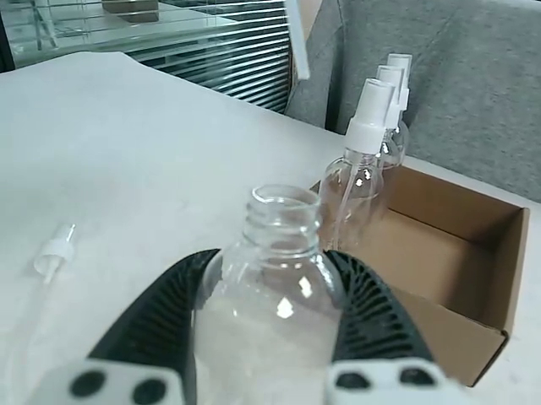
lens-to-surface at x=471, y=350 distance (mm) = 215
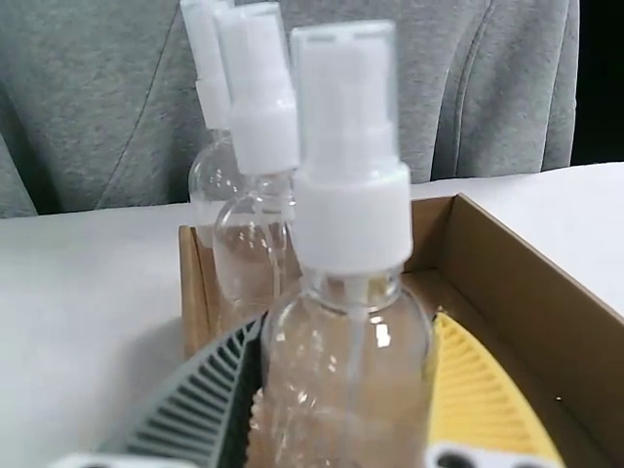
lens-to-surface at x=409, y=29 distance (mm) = 302
